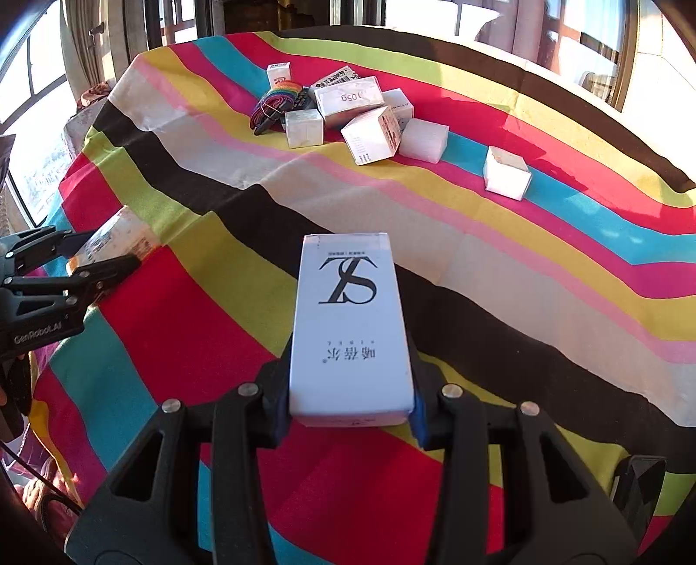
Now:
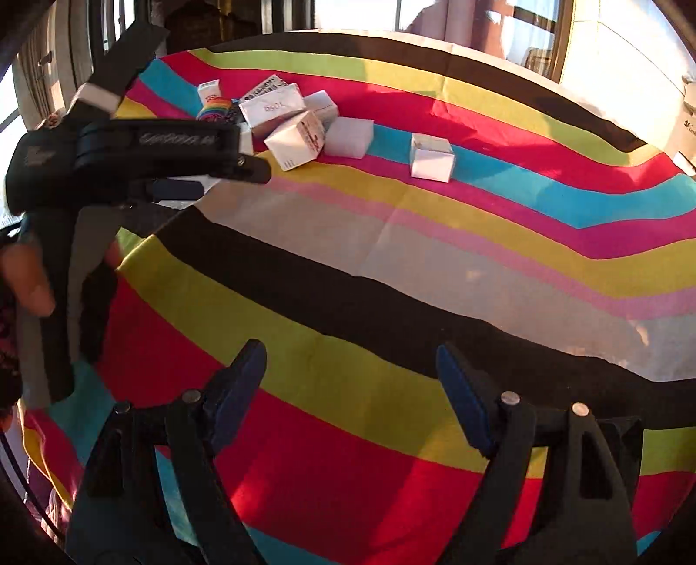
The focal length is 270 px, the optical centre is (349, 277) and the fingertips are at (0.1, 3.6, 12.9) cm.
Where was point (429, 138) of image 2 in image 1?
[504, 153]
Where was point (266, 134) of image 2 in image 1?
[341, 124]
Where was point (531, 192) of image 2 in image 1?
[593, 222]
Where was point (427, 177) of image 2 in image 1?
[501, 192]
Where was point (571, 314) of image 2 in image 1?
[622, 349]
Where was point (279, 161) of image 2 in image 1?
[354, 153]
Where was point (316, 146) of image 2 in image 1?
[394, 144]
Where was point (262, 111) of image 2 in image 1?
[338, 100]
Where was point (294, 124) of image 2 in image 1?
[373, 118]
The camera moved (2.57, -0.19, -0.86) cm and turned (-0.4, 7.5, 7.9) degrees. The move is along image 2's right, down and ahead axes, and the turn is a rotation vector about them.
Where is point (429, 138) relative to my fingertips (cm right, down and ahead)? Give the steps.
In image 1: (504, 153)
Lens distortion: too large to triangulate
Estimated depth ≈ 24.3 cm
Right of the camera ≈ 8.3 cm
Down from the camera ≈ -14.4 cm
From the fingertips = (right, down, depth) - fingertips = (8.3, -14.4, 24.3) - (0.1, 3.6, 12.9) = (8.2, -18.0, 11.4) cm
Is that point where the fingertips would close? no
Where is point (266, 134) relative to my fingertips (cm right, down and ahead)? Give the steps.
In image 1: (341, 124)
Lens distortion: too large to triangulate
Estimated depth ≈ 25.7 cm
Right of the camera ≈ -9.1 cm
Down from the camera ≈ -15.8 cm
From the fingertips = (right, down, depth) - fingertips = (-9.1, -15.8, 25.7) - (0.1, 3.6, 12.9) = (-9.2, -19.4, 12.8) cm
Is that point where the fingertips would close? no
